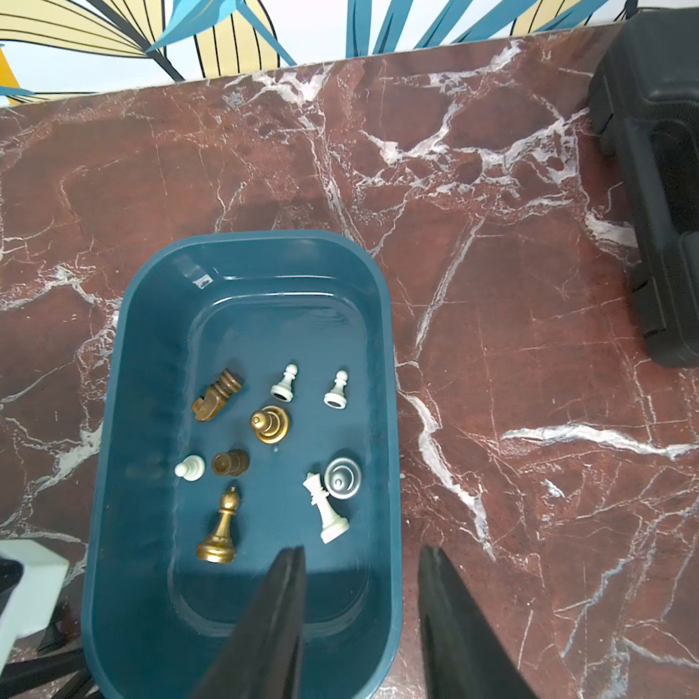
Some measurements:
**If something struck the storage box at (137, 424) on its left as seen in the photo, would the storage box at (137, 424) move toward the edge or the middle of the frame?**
the middle

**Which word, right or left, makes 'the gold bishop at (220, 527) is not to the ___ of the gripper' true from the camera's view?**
right

